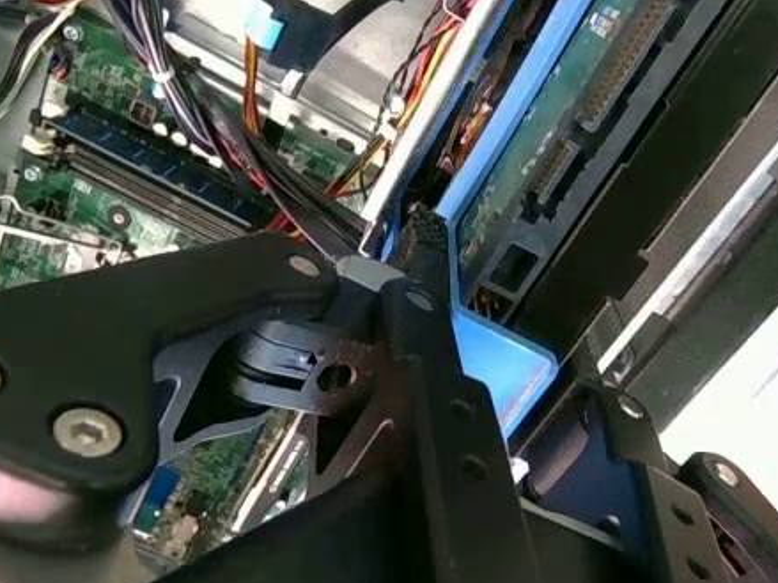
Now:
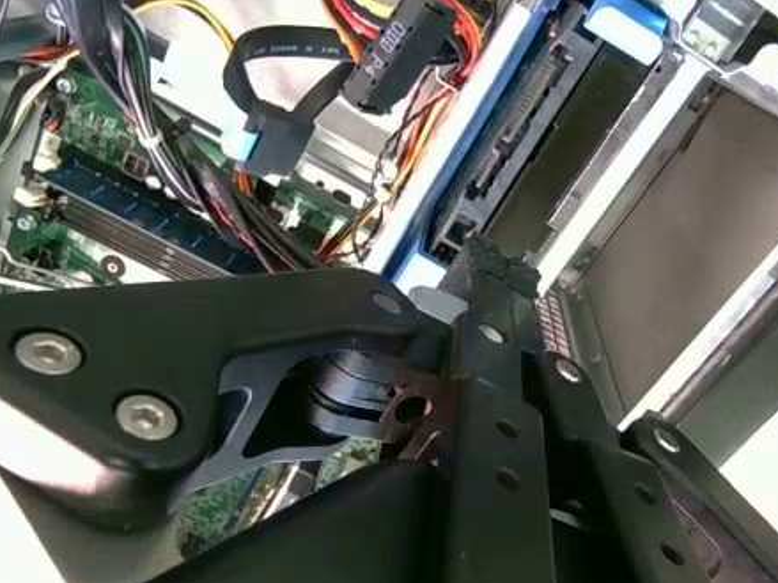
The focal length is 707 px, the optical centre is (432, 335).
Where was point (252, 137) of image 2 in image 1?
[278, 25]
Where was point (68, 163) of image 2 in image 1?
[75, 111]
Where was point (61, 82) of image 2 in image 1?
[68, 29]
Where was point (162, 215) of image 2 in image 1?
[168, 162]
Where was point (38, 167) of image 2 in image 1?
[46, 113]
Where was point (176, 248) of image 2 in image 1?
[183, 194]
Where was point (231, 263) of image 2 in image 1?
[238, 207]
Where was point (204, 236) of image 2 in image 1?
[210, 183]
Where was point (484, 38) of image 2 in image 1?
out of view
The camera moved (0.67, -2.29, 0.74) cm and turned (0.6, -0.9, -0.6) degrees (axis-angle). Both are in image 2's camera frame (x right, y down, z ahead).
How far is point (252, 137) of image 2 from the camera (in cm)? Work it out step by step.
In image 1: (278, 25)
Lens distortion: small
With the camera's turn undone = (278, 25) rotated by (-0.6, 0.9, 0.6) degrees = (293, 33)
Parallax in y = 33 - 137 = -104 px
Pixels from centre = 33 - 335 = -302 px
Depth = (focal length · move down - pixels from centre · move ahead) / parallax = (707 · (-2.29) - (-302) · 0.74) / (-104) = (-1619.03 - (-223.48)) / (-104) = -1395.55 / (-104) = 13.4 cm
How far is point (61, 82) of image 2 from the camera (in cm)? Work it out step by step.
In image 1: (68, 29)
Lens distortion: small
With the camera's turn undone = (68, 29) rotated by (-0.6, 0.9, 0.6) degrees = (87, 36)
Parallax in y = 36 - 82 = -46 px
Pixels from centre = 36 - 335 = -299 px
Depth = (focal length · move down - pixels from centre · move ahead) / parallax = (707 · (-2.29) - (-299) · 0.74) / (-46) = (-1619.03 - (-221.26)) / (-46) = -1397.77 / (-46) = 30.4 cm
